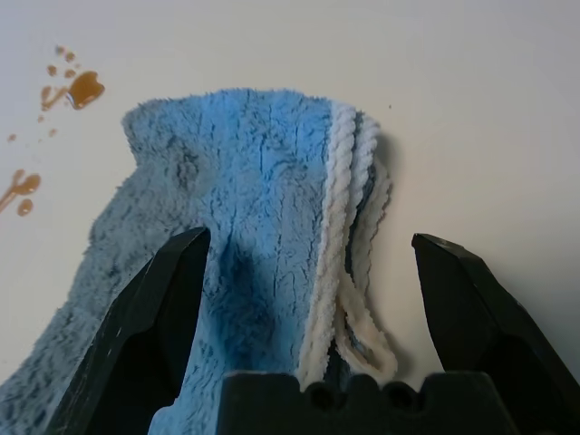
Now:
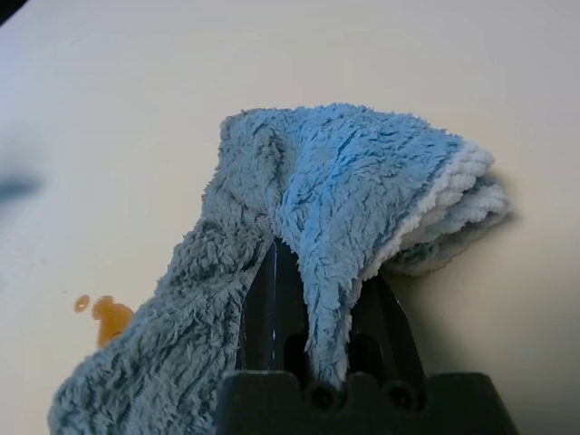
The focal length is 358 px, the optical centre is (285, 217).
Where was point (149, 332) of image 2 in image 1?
moved
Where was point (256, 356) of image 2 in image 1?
on the gripper
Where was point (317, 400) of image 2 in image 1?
on the gripper
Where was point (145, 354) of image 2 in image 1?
moved
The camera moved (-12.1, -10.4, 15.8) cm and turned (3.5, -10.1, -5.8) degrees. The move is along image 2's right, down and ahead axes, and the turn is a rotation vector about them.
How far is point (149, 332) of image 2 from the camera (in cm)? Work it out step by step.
In image 1: it moved, so can't triangulate
Depth ≈ 10.6 cm
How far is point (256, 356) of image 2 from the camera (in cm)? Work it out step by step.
In image 1: it moves with the camera, so can't triangulate
Depth ≈ 7.2 cm
